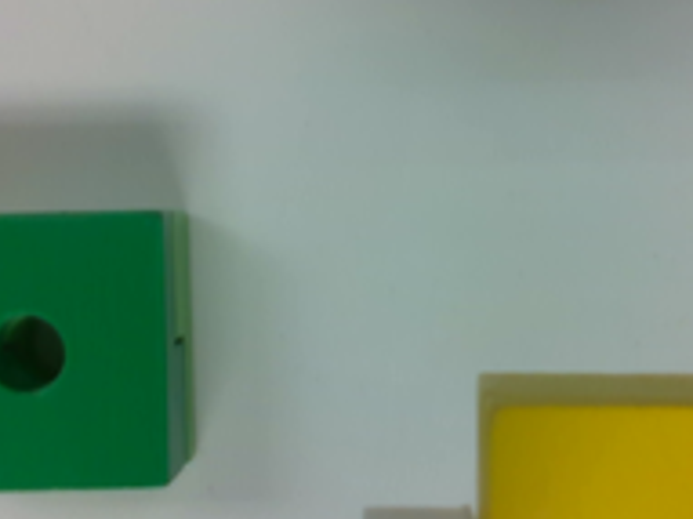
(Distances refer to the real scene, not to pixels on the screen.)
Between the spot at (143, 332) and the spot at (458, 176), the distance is 3.3 inches.
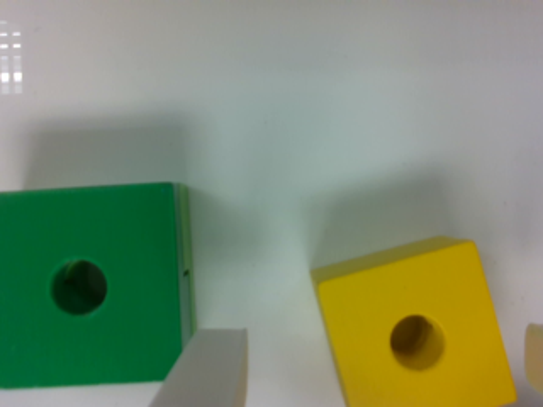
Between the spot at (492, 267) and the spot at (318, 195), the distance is 2.7 inches.
